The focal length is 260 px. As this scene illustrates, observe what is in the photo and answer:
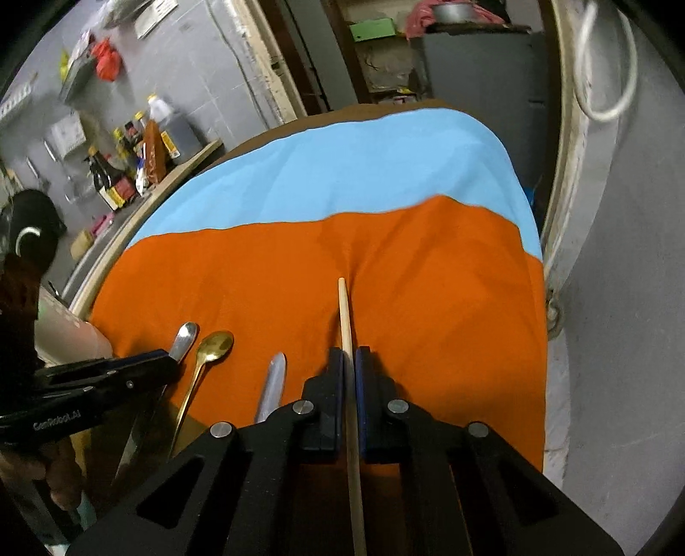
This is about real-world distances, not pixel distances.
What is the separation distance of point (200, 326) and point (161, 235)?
184 millimetres

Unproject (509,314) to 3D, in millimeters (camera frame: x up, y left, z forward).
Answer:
(-13, -85, 116)

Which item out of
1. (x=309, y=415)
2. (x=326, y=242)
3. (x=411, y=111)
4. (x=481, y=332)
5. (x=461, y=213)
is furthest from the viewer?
(x=411, y=111)

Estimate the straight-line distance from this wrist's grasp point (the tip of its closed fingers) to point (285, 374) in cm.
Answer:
3.3

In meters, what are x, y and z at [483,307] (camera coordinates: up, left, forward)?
(-0.010, -0.069, 0.118)

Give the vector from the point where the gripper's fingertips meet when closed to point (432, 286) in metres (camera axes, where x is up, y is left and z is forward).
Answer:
(0.038, -0.045, 0.003)

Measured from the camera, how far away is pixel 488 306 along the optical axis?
119 millimetres

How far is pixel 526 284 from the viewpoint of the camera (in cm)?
13.2

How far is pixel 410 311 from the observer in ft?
0.424

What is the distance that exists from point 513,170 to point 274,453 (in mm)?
268

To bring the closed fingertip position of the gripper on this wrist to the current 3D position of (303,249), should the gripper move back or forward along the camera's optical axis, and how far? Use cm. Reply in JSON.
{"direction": "forward", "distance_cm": 4.8}

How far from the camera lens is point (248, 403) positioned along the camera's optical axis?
0.124 m

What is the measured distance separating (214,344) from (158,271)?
146mm

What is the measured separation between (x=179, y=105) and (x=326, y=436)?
2.891ft

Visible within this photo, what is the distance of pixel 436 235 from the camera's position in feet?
0.483

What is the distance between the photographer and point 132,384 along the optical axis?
0.112 metres

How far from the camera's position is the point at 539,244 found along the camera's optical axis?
173 mm

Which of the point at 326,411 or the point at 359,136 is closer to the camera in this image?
the point at 326,411

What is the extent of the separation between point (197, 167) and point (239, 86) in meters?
0.249

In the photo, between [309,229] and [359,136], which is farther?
[359,136]

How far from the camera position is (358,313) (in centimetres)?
13.9

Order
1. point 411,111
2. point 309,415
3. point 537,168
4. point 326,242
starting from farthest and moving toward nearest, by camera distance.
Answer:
point 537,168
point 411,111
point 326,242
point 309,415

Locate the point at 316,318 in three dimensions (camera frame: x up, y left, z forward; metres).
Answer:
(-0.017, 0.015, 0.145)

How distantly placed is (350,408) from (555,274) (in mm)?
979

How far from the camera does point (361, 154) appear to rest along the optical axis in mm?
215

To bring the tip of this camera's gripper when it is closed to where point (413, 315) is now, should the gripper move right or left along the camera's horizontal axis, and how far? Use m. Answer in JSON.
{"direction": "right", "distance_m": 0.033}
